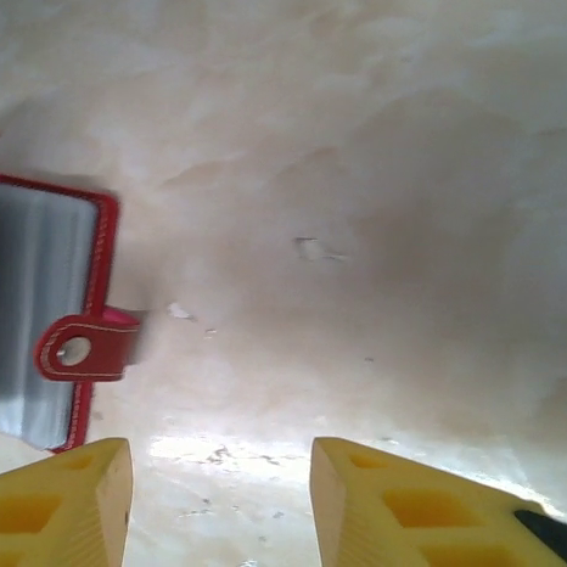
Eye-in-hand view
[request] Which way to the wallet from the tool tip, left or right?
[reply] left
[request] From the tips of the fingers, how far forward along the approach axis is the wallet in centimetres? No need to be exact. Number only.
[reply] 9
